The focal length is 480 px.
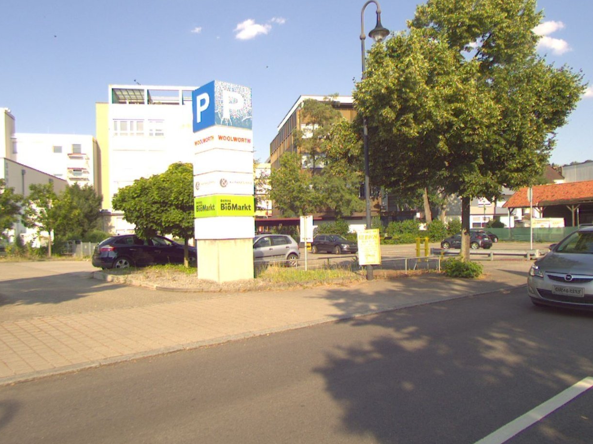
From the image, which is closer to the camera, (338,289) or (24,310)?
(24,310)

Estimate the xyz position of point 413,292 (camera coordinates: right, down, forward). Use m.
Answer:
(2.41, 1.40, 10.02)

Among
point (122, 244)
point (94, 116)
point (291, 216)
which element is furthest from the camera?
point (94, 116)

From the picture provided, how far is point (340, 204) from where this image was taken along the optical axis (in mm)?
56390

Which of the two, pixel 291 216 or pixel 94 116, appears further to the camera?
pixel 94 116

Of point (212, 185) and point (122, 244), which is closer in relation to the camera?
point (212, 185)

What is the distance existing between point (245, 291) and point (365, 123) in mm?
5375

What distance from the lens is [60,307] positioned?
8.06m

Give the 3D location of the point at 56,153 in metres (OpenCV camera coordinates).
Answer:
(-34.19, -9.47, 66.78)

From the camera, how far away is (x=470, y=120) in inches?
417

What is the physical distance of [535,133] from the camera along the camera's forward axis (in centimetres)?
1204

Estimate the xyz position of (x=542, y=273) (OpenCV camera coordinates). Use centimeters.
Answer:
(416, 85, 832)

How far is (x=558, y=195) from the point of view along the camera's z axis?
56.8 metres

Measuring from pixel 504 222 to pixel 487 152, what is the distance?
199ft

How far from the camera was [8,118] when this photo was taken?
64942mm

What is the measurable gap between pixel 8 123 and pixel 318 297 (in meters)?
70.2

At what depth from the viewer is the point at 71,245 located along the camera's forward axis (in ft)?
132

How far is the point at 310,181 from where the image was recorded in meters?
65.1

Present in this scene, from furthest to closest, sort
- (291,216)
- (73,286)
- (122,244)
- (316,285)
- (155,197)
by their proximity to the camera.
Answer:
1. (291,216)
2. (122,244)
3. (155,197)
4. (73,286)
5. (316,285)

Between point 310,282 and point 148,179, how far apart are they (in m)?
6.24

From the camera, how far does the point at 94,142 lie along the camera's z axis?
230 feet

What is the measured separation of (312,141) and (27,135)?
41.0m

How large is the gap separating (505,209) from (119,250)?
67.8 meters
